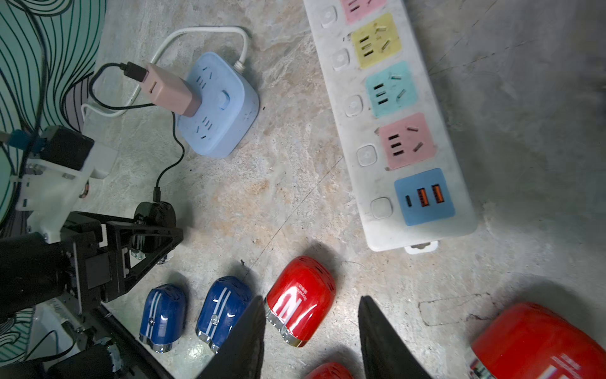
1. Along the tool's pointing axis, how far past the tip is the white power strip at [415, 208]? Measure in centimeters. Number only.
7.6
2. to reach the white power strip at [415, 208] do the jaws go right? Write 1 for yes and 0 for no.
1
